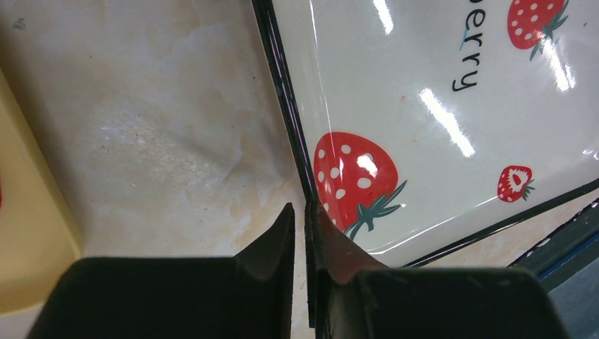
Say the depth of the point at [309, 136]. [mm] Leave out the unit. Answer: 155
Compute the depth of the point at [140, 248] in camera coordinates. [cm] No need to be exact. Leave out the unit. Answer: 16
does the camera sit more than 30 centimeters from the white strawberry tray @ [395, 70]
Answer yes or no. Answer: No
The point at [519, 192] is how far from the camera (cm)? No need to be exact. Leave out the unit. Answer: 24
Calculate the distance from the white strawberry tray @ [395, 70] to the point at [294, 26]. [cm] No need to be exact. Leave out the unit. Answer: 6
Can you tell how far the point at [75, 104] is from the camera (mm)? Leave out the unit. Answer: 116
